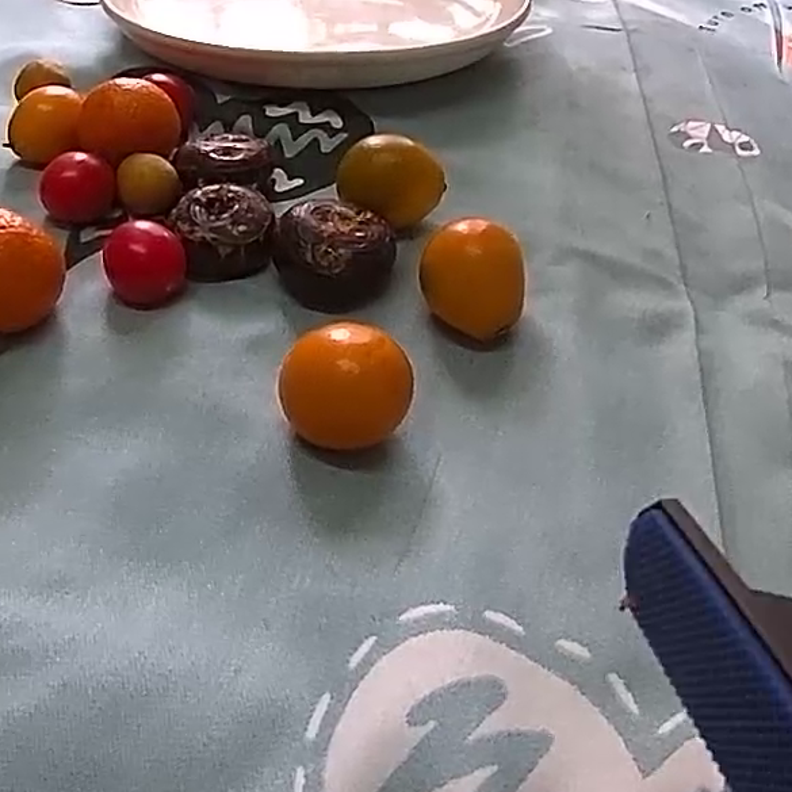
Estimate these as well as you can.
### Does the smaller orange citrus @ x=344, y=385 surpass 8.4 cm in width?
No.

